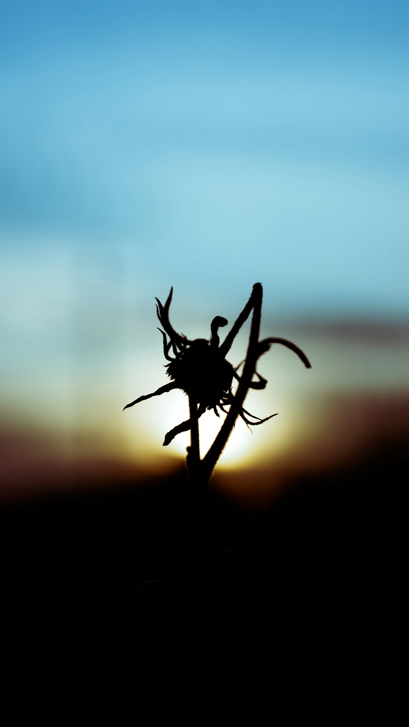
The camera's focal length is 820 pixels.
(1) Find the distance between the hairy stem seen at (241, 386) and the surface at (212, 390). (Unit: mm) No need to be exact. Just the number.
Solution: 40
(2) Q: distance between the surface at (102, 604) and the surface at (30, 594) in mm? No need to be exact. Just the number.
Solution: 29
(3) Estimate depth: the hairy stem seen at (241, 386). (Unit: mm) No need to be exact. Just the number.
Solution: 242
(4) Camera distance of the surface at (93, 604) in mm? No need to be exact. Just the number.
Solution: 333
(5) The surface at (30, 594) or the surface at (212, 390): which one is nearer the camera?
Solution: surface at (212, 390)
(6) What's the z-distance of the surface at (102, 604) from the camera in mm? No need to be exact. Just the number.
Solution: 334
